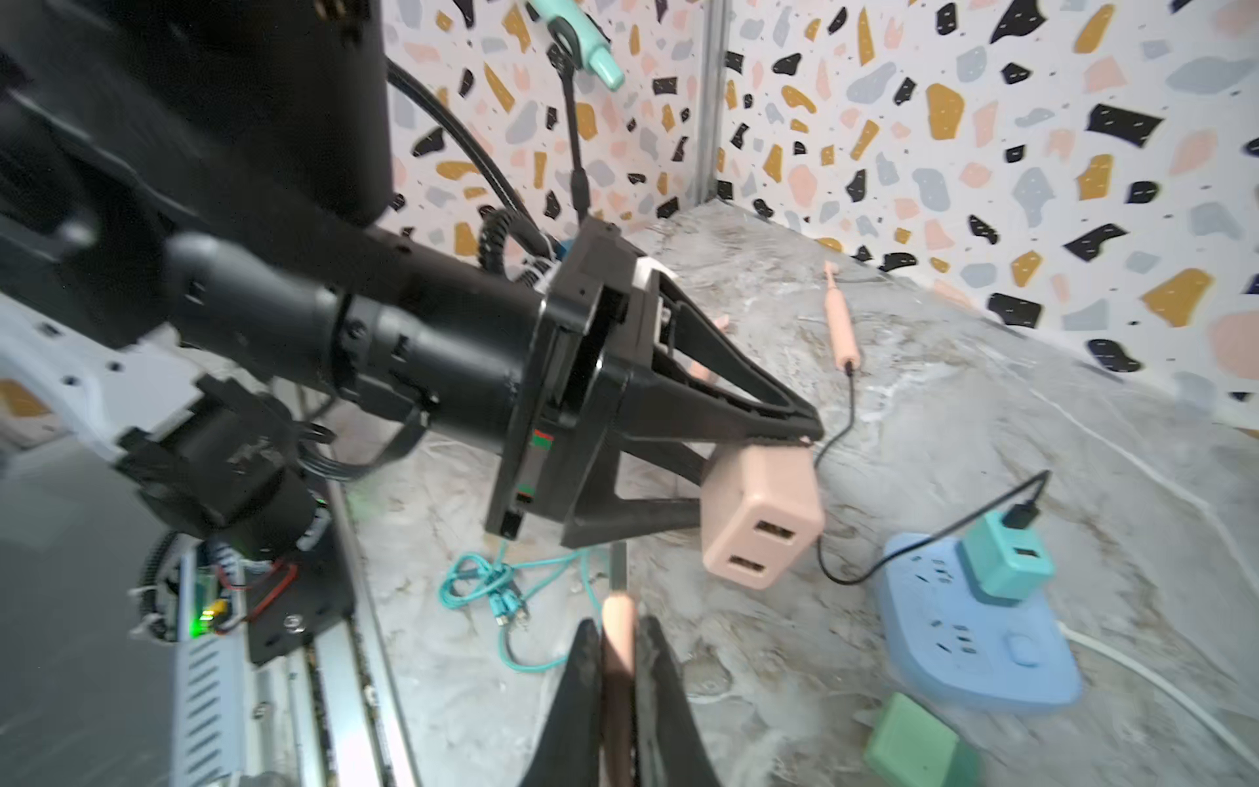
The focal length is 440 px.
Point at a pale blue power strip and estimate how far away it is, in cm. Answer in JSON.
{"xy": [977, 654], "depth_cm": 27.2}
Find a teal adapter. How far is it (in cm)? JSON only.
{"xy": [1007, 561], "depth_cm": 26.4}
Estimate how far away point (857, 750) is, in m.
0.267
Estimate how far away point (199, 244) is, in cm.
12.1
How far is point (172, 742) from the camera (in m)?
0.287
